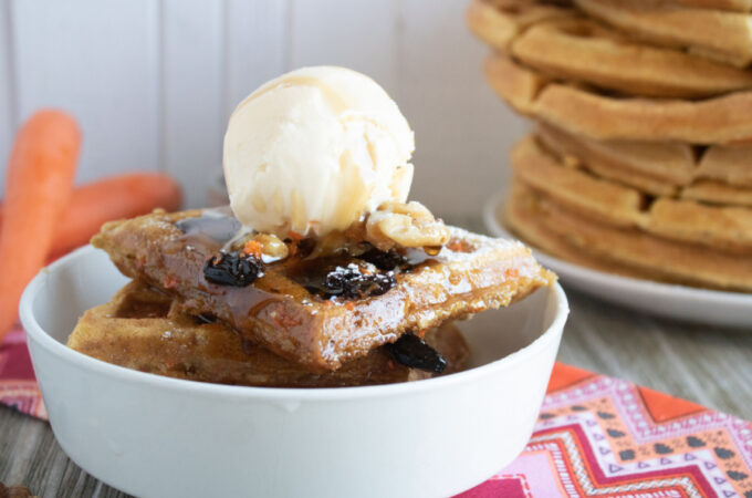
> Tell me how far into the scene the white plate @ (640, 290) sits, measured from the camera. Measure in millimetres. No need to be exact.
Measured from the camera, the white plate @ (640, 290) is 485mm away.
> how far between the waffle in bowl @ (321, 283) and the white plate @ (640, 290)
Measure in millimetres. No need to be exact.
In the real scene, the waffle in bowl @ (321, 283) and the white plate @ (640, 290) are separated by 195mm, point to point.
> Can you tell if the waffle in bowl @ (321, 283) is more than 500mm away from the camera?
No
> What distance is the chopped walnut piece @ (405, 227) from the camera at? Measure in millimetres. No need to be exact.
The chopped walnut piece @ (405, 227) has a depth from the camera of 337mm.
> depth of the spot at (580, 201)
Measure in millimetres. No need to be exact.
The range from the camera to the spot at (580, 201) is 514mm.
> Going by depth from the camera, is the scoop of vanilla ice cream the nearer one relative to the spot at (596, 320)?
Yes
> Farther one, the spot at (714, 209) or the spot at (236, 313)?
Between the spot at (714, 209) and the spot at (236, 313), the more distant from the lens is the spot at (714, 209).
